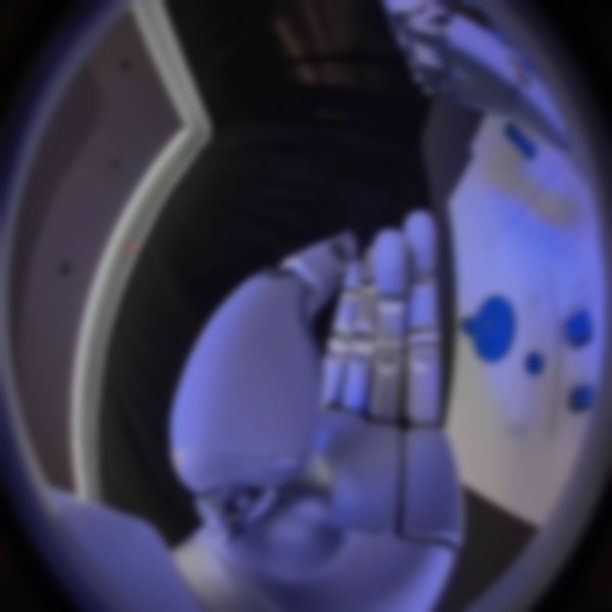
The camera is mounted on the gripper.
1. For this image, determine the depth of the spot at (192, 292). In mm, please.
720
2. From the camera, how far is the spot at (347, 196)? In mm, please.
806
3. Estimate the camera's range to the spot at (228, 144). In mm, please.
1029
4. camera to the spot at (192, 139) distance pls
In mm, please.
968
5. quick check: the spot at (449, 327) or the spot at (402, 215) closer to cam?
spot at (449, 327)
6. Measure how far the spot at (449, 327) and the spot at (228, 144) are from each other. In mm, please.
1548
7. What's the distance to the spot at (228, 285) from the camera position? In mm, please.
715
